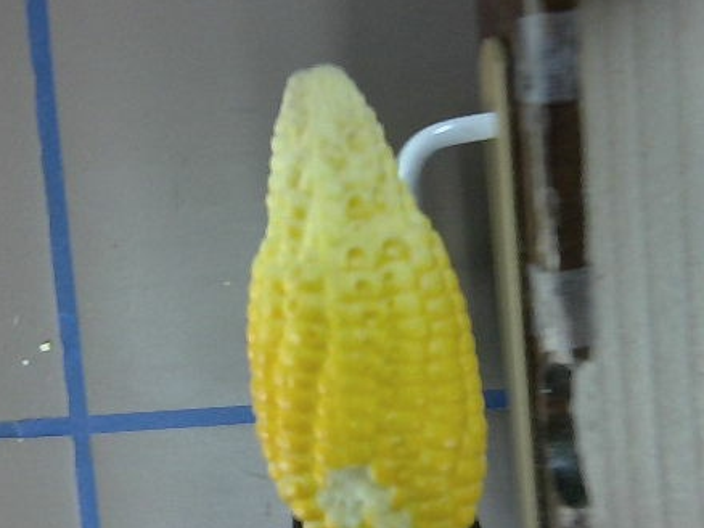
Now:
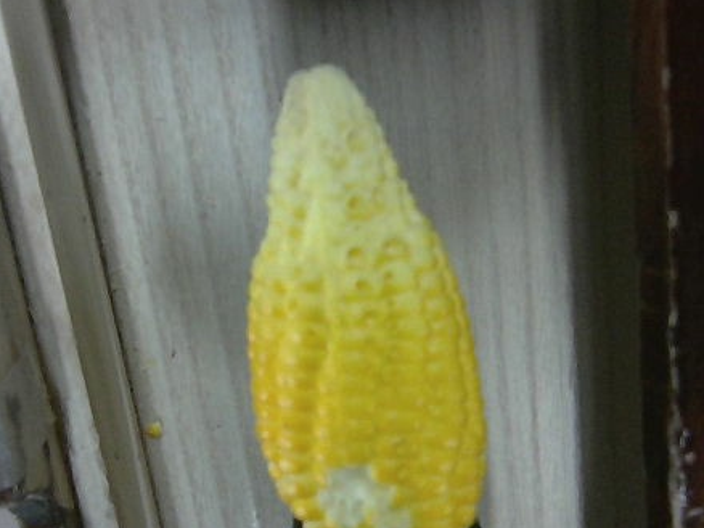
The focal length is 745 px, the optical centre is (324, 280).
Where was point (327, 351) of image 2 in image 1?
moved
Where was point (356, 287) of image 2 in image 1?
moved
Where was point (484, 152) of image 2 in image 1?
out of view
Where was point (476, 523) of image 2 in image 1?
on the gripper
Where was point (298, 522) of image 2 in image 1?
on the gripper
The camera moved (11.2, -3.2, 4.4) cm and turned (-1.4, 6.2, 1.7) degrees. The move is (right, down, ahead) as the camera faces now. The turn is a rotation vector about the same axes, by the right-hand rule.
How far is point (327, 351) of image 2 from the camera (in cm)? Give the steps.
Match in image 1: it moved, so can't triangulate
Estimated depth: about 12.6 cm
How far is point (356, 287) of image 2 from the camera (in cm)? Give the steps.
Match in image 1: it moved, so can't triangulate
Estimated depth: about 12.5 cm
